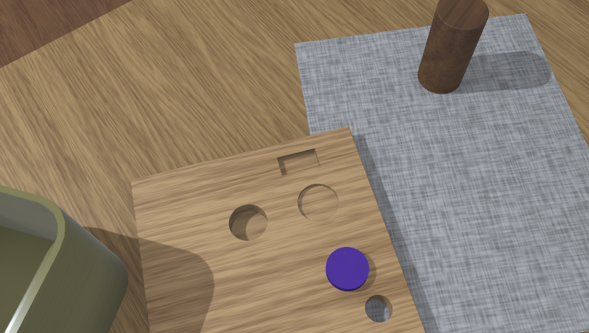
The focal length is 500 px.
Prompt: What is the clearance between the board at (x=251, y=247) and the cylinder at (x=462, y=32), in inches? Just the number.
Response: 3.2

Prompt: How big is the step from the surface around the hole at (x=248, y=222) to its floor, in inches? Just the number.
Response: 0.5

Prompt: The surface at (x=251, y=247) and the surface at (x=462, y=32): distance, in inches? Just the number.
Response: 8.4

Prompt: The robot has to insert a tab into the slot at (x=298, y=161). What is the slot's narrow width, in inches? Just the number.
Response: 0.6

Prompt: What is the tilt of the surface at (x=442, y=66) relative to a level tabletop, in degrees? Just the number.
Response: 90

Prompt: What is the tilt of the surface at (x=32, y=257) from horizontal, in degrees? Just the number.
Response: 0

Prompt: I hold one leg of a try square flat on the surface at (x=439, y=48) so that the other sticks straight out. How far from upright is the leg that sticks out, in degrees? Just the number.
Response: 90

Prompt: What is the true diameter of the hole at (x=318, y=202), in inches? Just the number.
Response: 1.2

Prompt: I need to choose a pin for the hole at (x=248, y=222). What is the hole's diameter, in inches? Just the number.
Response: 1.1

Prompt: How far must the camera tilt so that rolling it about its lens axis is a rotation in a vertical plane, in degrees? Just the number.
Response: 63

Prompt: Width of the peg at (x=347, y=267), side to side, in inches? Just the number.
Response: 1.1

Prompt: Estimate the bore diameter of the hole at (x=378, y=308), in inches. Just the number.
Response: 0.7

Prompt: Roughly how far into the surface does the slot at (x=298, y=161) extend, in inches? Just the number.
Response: 0.2

